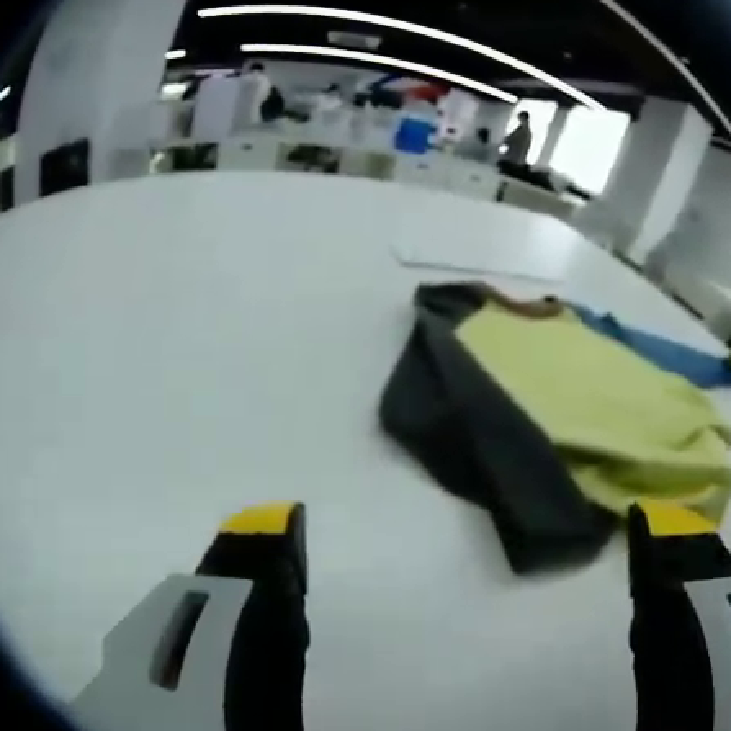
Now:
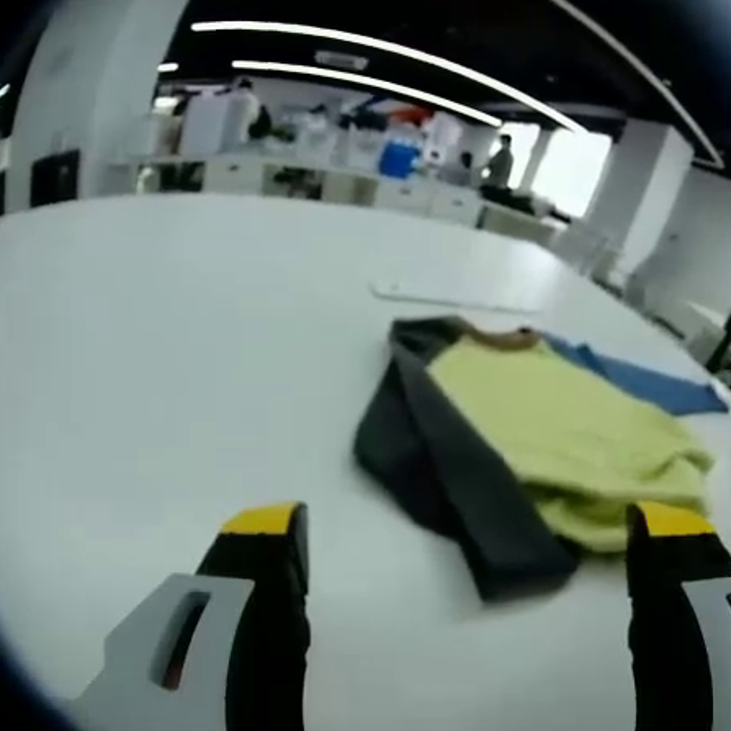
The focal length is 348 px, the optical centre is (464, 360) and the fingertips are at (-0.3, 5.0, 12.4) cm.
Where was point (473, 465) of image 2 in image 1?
[504, 428]
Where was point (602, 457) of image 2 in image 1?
[632, 425]
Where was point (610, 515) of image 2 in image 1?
[641, 484]
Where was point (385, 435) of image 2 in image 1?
[412, 397]
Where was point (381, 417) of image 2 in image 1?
[408, 379]
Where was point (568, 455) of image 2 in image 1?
[598, 421]
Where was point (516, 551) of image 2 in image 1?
[549, 518]
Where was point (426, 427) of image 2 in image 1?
[454, 389]
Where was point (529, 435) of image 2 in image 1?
[559, 400]
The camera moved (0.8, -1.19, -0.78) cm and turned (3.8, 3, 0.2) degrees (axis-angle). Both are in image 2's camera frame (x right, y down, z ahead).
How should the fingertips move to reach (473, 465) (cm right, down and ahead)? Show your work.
In image 1: (504, 428)
Lens distortion: too large to triangulate
Estimated depth ≈ 21.4 cm
Right of the camera ≈ 0.5 cm
Down from the camera ≈ 6.7 cm
From the fingertips = (right, down, depth) − fingertips = (0.5, 6.7, 21.4) − (-0.3, 5.0, 12.4) = (0.8, 1.7, 9.0) cm
Would closing now pinch that exact spot? no
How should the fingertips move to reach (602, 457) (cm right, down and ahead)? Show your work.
In image 1: (632, 425)
Lens distortion: too large to triangulate
Estimated depth ≈ 29.2 cm
Right of the camera ≈ 12.6 cm
Down from the camera ≈ 8.8 cm
From the fingertips = (right, down, depth) − fingertips = (12.6, 8.8, 29.2) − (-0.3, 5.0, 12.4) = (12.9, 3.8, 16.8) cm
Would closing now pinch that exact spot? no
